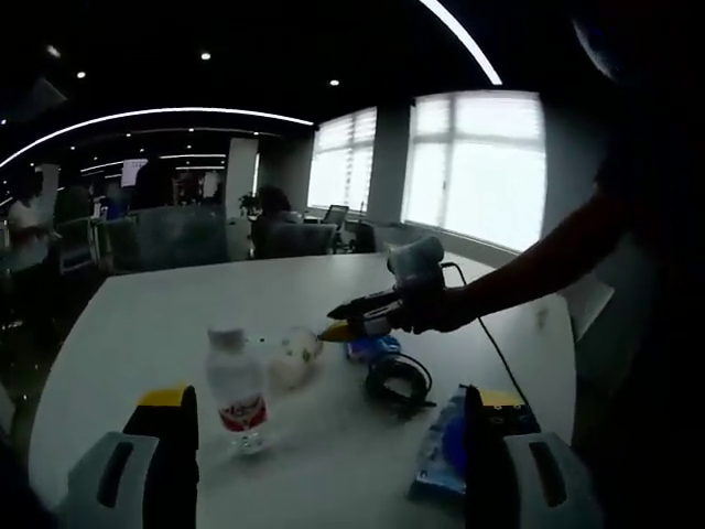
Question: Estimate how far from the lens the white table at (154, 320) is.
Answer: The distance from the camera to the white table at (154, 320) is 17.4 inches.

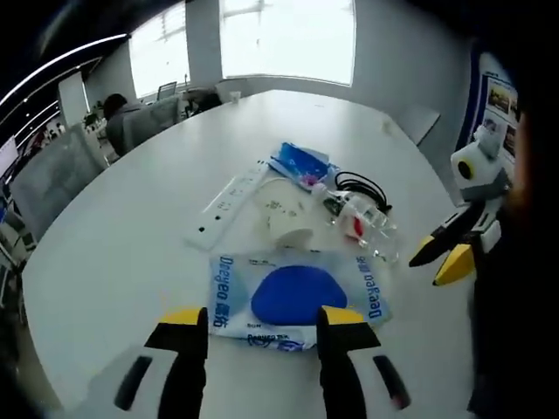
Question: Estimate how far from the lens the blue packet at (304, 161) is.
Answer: The distance from the camera to the blue packet at (304, 161) is 14.4 inches.

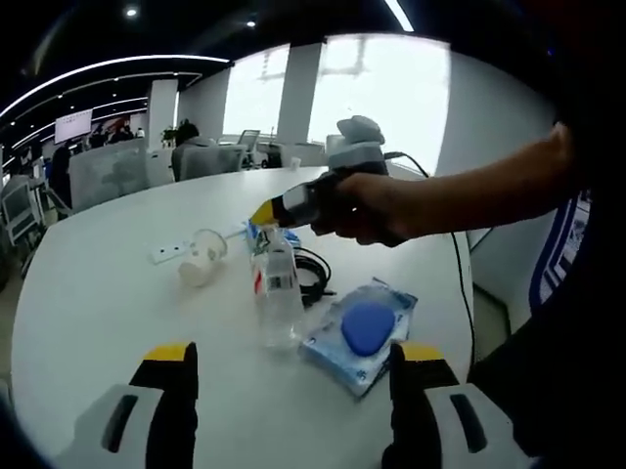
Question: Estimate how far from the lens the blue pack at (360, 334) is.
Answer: The distance from the camera to the blue pack at (360, 334) is 10.7 inches.

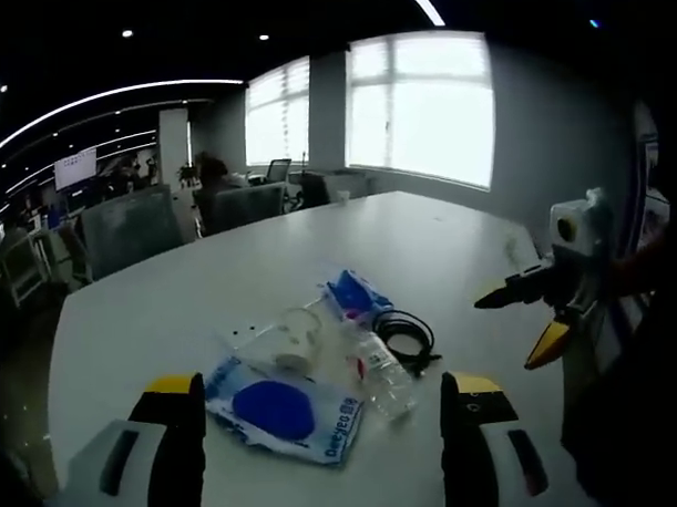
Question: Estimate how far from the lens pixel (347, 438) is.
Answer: The distance from the camera to pixel (347, 438) is 8.2 inches.

